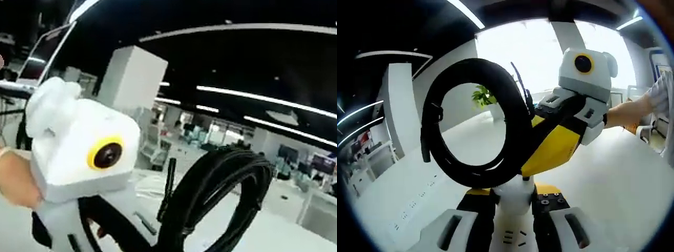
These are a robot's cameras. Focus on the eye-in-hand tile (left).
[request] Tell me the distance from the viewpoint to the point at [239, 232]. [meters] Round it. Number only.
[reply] 0.15
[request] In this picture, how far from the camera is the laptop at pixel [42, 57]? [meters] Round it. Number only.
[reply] 0.68
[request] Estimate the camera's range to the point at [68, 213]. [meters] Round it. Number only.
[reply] 0.14
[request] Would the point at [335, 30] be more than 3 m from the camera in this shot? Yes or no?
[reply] no
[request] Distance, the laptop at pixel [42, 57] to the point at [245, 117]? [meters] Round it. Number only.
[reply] 4.99
